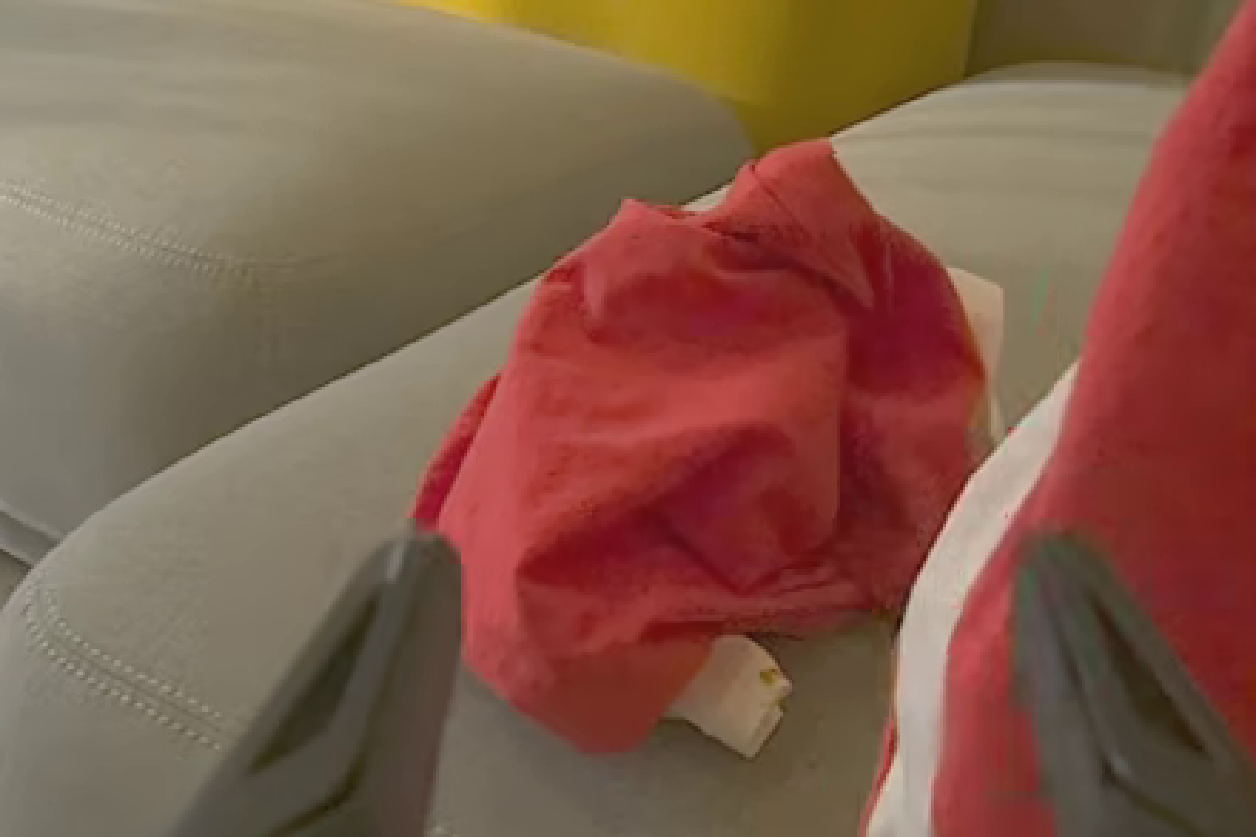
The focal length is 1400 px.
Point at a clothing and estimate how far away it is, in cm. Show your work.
Position in the image: (699, 474)
Edges: (590, 241), (792, 634)
Apparent span = sqrt((792 - 590)^2 + (634 - 241)^2) = 442 px
Actual span: about 13.4 cm
Distance from the camera = focal length * actual span / apparent span = 1400 * 13.4 / 442 = 42.4 cm
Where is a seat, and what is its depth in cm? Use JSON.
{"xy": [15, 183], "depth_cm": 83.5}
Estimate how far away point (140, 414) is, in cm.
80.2
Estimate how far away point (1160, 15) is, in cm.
128.6
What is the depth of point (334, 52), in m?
1.013
